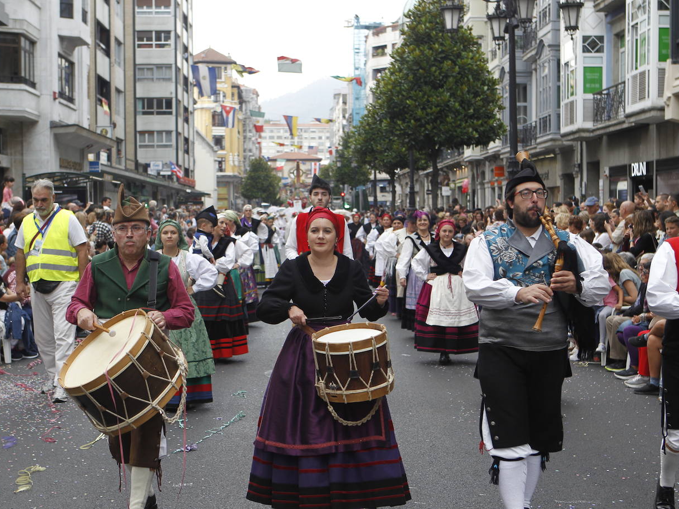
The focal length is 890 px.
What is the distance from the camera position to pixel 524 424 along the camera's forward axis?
4.85 metres

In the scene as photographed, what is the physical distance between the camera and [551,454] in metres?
6.73

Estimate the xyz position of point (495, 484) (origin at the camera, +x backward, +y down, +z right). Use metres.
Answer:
(-5.69, 1.46, 0.99)

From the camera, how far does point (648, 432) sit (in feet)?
24.5

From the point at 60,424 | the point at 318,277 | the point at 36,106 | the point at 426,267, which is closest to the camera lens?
the point at 318,277

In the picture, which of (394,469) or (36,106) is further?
(36,106)

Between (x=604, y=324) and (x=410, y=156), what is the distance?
71.7 feet

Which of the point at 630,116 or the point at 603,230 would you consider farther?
the point at 630,116

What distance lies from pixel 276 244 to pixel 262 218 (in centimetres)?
117

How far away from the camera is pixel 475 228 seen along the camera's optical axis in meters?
20.0

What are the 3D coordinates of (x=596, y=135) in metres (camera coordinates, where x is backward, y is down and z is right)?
(-29.31, -3.88, 8.41)

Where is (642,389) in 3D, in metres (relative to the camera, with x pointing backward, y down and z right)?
(-9.28, 1.39, 3.13)

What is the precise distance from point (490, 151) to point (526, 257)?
135 ft

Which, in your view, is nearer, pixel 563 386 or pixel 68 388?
pixel 68 388

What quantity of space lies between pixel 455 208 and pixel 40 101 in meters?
14.4

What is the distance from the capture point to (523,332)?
4.90m

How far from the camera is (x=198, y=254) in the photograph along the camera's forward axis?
9024mm

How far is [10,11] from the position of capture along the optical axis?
92.6 ft

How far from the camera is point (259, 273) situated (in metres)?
21.5

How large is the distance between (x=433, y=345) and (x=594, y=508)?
5.67m

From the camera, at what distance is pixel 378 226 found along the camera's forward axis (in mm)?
24748

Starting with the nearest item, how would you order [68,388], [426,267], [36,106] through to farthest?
1. [68,388]
2. [426,267]
3. [36,106]

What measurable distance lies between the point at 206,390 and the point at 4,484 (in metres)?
2.58
